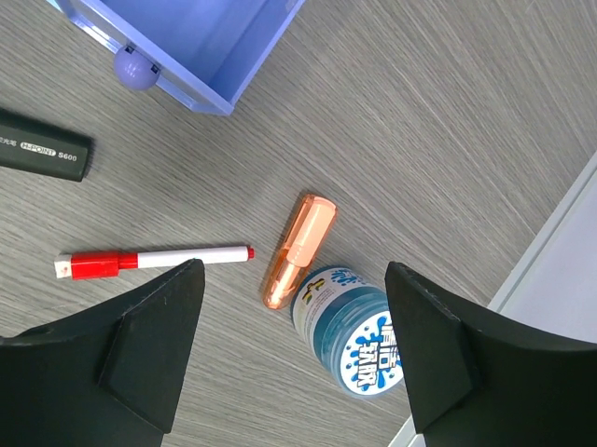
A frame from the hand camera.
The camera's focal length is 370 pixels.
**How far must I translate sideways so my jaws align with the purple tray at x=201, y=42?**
To be in line with the purple tray at x=201, y=42, the fingertips should slide 2.1 in left.

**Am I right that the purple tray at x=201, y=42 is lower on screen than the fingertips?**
No.

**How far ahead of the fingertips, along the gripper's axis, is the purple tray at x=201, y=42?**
Counting only the direction the gripper points, the purple tray at x=201, y=42 is ahead of the jaw tips by 4.9 in.

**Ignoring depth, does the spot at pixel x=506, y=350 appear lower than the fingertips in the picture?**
Yes.

